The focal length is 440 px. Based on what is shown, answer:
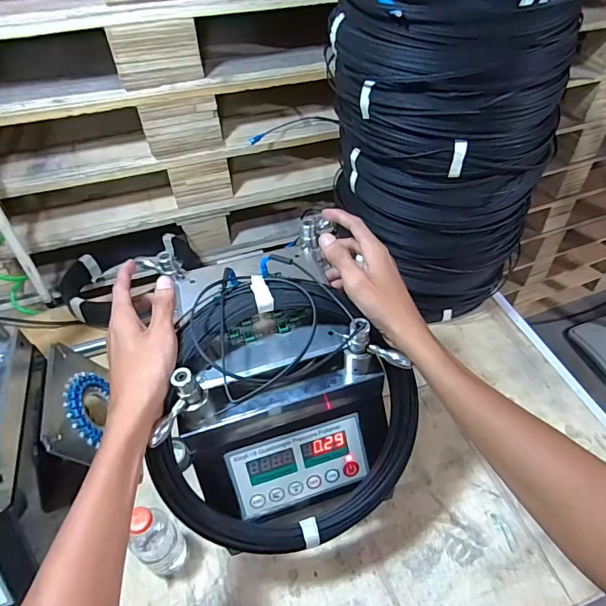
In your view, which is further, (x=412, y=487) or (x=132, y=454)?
(x=412, y=487)

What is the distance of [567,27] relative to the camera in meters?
0.491

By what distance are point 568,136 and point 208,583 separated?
1.322m

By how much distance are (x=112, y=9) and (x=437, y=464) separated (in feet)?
2.758

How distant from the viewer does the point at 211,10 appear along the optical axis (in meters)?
0.715

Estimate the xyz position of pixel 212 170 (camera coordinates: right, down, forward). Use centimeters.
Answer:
(-18.4, -27.4, 92.0)

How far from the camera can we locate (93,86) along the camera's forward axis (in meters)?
0.799

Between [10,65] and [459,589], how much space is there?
1.158m

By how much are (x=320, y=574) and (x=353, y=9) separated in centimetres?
69.8

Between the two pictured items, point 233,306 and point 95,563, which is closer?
point 95,563

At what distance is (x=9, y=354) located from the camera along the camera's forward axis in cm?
53.3

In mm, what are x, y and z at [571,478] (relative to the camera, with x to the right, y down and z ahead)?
(202, 131, 322)

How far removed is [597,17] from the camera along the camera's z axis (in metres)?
1.033

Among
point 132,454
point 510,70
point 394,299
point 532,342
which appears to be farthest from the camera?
point 532,342

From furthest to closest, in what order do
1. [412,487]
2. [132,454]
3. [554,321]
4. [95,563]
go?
[554,321], [412,487], [132,454], [95,563]

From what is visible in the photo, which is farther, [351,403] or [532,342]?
[532,342]

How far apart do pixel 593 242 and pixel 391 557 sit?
1518 mm

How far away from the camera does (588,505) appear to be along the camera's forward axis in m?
0.312

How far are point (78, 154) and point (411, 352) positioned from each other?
2.504 feet

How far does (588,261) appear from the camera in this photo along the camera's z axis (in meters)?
1.657

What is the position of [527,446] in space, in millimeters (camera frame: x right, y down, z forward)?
(180, 114, 344)

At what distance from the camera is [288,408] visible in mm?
598

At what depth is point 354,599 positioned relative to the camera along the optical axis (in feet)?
1.748
